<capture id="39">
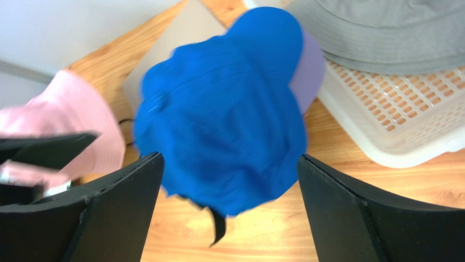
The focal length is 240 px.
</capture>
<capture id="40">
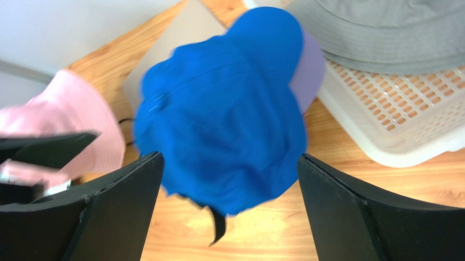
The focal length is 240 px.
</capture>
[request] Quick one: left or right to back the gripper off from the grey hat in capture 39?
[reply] left
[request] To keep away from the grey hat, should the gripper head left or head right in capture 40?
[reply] left
